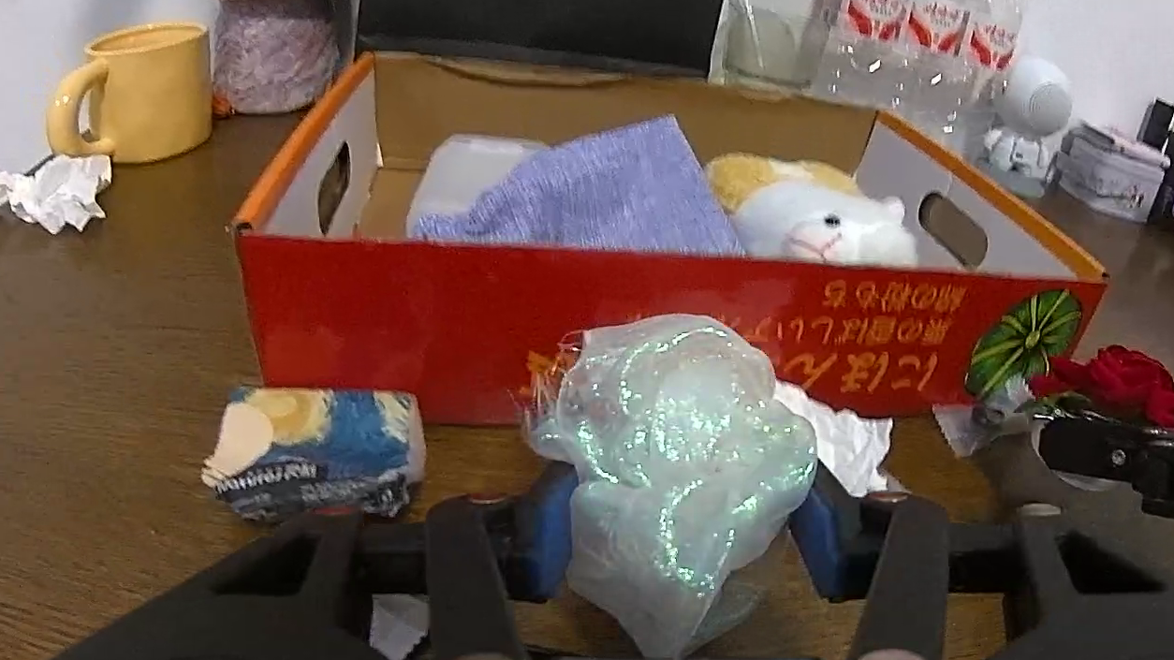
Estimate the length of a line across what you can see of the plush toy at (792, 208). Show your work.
Real span ≈ 8.1 cm
Endpoints: (719, 202), (903, 219)
Apparent span = sqrt((903 - 719)^2 + (219 - 202)^2) = 185 px
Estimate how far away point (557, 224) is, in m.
0.271
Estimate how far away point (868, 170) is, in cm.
45.2
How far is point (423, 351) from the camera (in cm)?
19.8
